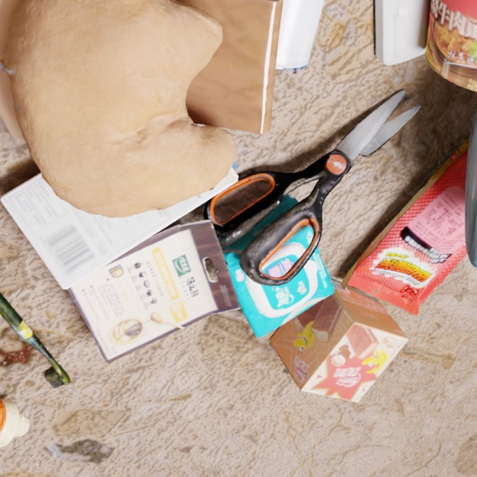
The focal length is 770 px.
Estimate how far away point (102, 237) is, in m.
0.574
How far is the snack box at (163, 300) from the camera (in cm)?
65.9
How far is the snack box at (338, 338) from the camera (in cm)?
81.5
